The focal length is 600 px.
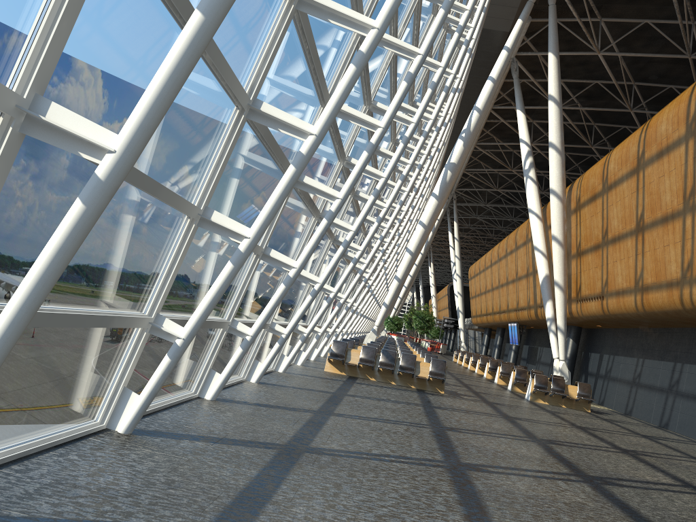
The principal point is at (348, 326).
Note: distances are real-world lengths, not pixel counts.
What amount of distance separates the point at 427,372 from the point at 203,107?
39.5 ft

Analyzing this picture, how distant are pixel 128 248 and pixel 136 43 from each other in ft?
5.28

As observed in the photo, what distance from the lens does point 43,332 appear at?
412cm

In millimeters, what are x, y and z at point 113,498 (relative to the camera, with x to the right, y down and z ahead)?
(-1539, 1134, 3940)

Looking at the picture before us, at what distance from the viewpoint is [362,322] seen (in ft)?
107

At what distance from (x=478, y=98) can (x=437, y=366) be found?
36.7ft

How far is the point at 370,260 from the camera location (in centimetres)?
1630

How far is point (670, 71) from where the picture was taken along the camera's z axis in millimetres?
32271

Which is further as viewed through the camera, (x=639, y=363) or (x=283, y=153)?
(x=639, y=363)

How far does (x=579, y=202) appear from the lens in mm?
21167

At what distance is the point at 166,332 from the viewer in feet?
18.6

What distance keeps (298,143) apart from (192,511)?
5.40m

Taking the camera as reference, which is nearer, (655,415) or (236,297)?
(236,297)

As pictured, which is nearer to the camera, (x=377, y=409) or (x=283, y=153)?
(x=283, y=153)

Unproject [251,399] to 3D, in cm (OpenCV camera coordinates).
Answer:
(-146, 111, 901)

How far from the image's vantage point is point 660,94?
3520 centimetres

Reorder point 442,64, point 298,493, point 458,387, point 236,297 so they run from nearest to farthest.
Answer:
point 298,493 → point 236,297 → point 442,64 → point 458,387

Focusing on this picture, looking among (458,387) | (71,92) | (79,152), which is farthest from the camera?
(458,387)

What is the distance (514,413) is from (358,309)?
11.2 meters

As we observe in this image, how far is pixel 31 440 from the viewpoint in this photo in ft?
15.2

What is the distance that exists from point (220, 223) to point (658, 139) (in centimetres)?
1328

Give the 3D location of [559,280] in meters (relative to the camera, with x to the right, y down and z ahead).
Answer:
(7.96, -1.72, 22.61)

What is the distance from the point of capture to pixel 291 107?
7.05m
